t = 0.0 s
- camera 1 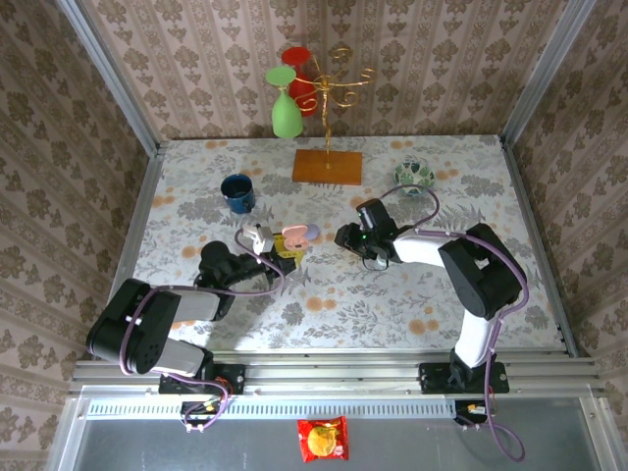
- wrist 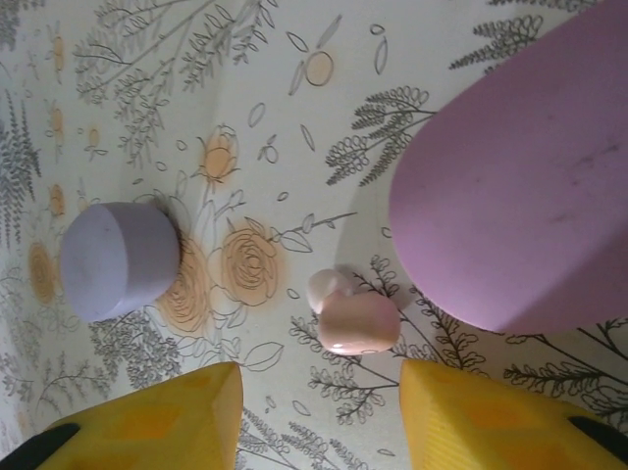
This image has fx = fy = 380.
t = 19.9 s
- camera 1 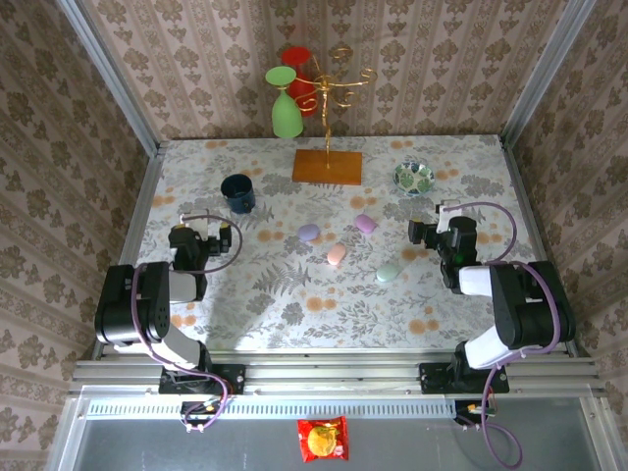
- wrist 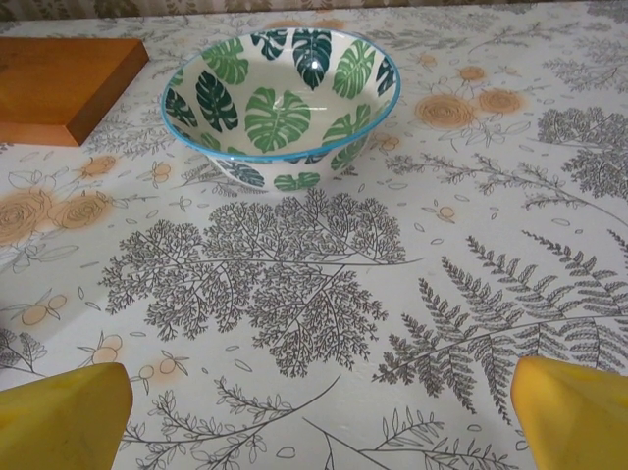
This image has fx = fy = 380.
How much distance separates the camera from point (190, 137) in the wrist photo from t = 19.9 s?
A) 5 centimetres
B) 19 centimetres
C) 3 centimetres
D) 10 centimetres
B) 19 centimetres
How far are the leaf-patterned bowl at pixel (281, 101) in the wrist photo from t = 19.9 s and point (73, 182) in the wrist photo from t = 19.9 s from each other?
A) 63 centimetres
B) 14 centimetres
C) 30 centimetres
B) 14 centimetres
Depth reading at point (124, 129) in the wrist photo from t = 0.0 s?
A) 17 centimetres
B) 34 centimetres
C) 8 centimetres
A) 17 centimetres
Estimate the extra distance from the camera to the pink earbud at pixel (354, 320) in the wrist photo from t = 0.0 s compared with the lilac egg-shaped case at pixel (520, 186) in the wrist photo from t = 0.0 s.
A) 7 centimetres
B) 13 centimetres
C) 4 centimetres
C) 4 centimetres
